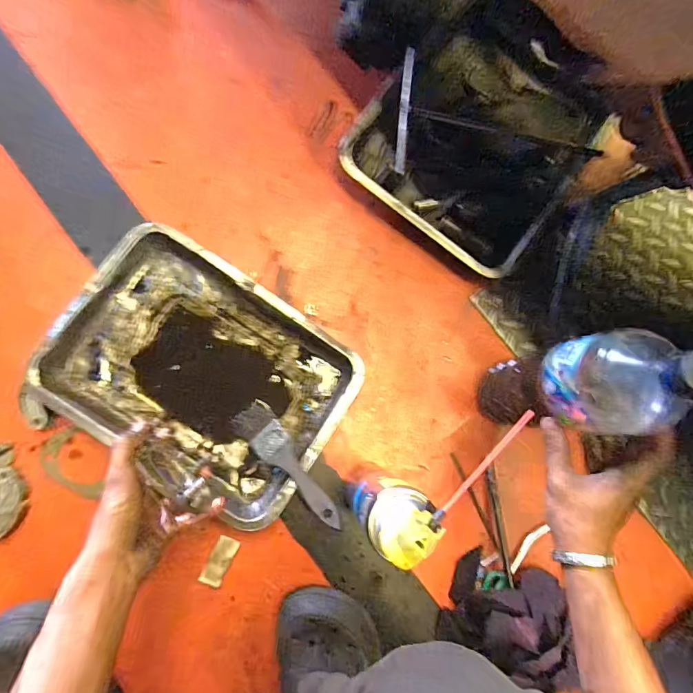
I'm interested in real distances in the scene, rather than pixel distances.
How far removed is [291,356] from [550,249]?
385mm

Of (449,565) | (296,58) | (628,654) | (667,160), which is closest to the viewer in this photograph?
(628,654)

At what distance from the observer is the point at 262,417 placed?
0.54m

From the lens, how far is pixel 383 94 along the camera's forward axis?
0.58 m

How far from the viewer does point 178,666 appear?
0.52 m

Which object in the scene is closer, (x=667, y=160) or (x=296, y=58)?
(x=667, y=160)

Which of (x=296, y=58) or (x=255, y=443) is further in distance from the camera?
(x=296, y=58)

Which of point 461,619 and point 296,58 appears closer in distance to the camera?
point 461,619

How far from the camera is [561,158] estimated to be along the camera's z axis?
1.987 feet

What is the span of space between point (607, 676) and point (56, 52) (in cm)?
94.7

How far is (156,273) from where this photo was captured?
1.834 feet

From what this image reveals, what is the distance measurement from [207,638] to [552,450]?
1.553 feet

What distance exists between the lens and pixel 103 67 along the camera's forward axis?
58.8cm

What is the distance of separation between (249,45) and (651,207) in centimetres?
65.8

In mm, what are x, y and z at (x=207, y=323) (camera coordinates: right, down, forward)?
(-187, -31, 569)

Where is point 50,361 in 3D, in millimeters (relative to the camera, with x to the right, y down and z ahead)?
(-363, 18, 517)

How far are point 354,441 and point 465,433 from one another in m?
0.15

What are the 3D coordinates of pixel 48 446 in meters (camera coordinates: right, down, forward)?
(-0.372, 0.124, 0.526)

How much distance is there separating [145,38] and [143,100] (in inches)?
3.94

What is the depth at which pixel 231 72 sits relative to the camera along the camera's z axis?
0.62 metres

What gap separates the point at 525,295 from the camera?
0.60m

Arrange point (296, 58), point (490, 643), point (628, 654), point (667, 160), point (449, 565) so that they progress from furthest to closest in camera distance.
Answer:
1. point (296, 58)
2. point (449, 565)
3. point (490, 643)
4. point (667, 160)
5. point (628, 654)

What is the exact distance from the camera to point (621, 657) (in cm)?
34.3
